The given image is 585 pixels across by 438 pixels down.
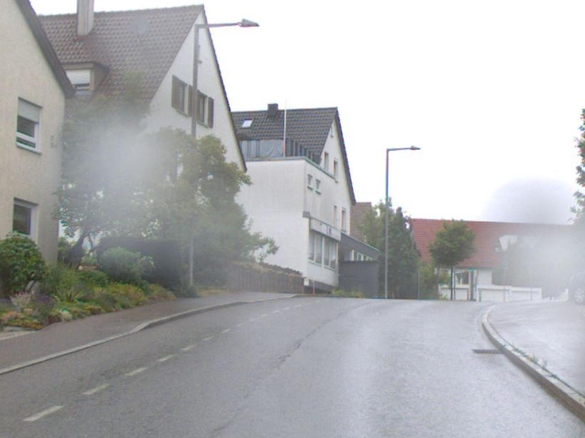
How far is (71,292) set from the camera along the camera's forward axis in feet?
84.3

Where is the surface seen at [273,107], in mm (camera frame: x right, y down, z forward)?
(-1080, -6508, 71100)

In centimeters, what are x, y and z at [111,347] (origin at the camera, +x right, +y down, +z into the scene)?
(-287, 196, 1869)

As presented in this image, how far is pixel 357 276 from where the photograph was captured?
64040mm

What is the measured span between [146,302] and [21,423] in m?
18.8

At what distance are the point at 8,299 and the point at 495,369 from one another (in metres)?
13.2

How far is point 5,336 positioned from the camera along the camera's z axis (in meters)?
20.5

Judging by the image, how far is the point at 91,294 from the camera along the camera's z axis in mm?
25817

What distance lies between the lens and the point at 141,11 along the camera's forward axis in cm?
4974

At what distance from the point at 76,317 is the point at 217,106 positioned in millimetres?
28019

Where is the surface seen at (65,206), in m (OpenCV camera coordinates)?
(-6.16, -0.32, 32.20)

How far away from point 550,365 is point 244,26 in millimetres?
22132

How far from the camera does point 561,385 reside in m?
13.4

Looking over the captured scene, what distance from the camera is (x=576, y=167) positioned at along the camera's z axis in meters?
39.2

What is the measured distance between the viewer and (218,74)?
50.4 m

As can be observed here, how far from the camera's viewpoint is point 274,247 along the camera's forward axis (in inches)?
1931

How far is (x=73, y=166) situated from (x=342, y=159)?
39.9 meters
